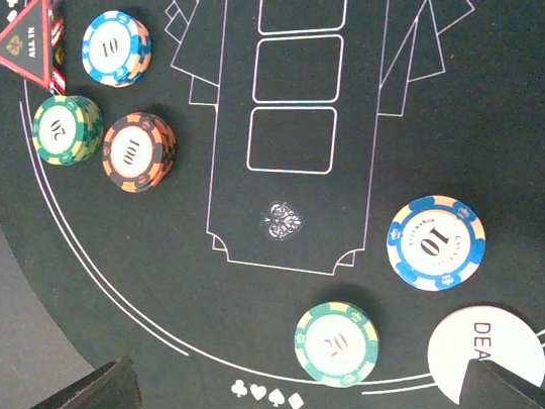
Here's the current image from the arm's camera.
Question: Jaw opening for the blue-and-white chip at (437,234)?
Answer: around 4.0 centimeters

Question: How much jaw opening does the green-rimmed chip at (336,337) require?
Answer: around 3.9 centimeters

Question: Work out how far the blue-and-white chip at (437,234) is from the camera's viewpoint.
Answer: around 16.8 centimeters

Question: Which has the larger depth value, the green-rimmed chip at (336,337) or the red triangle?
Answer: the red triangle

